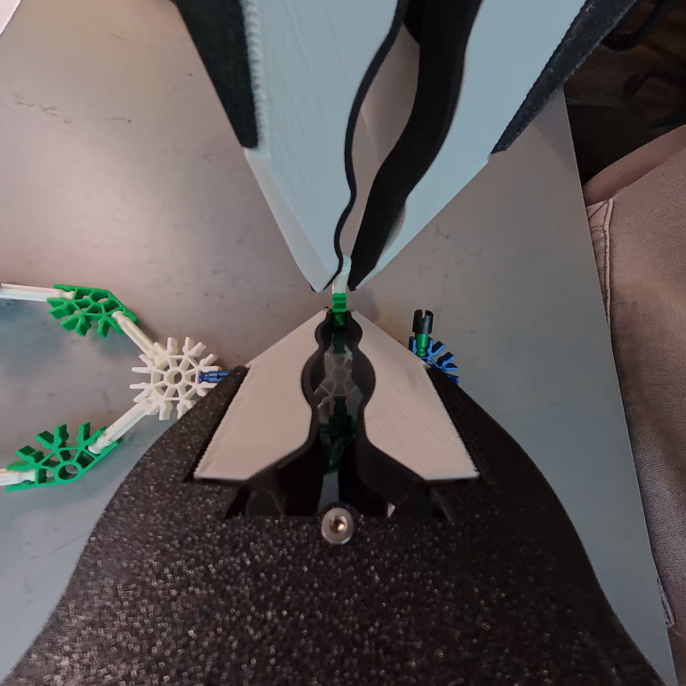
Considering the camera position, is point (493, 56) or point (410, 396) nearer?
point (493, 56)

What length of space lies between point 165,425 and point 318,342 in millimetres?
87

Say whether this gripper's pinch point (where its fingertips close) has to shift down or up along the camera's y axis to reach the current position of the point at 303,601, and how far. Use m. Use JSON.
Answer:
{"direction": "down", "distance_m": 0.053}

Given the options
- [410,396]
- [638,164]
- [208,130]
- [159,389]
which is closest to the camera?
[410,396]

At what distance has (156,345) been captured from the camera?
132 mm

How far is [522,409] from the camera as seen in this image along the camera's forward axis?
16.3 cm

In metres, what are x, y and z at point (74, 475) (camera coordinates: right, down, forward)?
(-0.113, 0.056, 0.121)

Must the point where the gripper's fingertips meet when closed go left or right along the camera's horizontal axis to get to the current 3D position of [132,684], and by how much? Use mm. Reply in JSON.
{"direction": "left", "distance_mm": 27}

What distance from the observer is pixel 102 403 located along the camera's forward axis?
5.29 inches

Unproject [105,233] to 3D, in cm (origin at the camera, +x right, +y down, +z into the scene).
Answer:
(-12.8, -5.9, 15.5)

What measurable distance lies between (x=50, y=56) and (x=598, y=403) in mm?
395

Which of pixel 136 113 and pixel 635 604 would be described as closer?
pixel 635 604

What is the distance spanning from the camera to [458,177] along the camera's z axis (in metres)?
0.081

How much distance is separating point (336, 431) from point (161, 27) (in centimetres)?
29.0

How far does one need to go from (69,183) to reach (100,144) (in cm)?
3.0

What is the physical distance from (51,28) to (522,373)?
0.364m

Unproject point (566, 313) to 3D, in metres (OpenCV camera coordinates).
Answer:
(0.143, -0.019, 0.183)

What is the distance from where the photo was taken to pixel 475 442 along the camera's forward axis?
72mm

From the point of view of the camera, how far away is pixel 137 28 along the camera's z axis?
19.3cm

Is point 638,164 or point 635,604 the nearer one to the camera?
point 635,604

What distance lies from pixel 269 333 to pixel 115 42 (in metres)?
0.222

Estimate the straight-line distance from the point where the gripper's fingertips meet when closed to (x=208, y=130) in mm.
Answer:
149

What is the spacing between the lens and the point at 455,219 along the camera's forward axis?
7.50 inches

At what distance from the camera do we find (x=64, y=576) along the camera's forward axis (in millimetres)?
116

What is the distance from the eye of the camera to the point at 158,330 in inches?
5.77

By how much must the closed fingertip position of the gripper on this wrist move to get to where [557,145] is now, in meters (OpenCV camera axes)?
(0.165, -0.137, 0.069)

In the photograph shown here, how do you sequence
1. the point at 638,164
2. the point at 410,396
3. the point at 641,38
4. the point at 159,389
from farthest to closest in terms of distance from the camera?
1. the point at 641,38
2. the point at 638,164
3. the point at 159,389
4. the point at 410,396
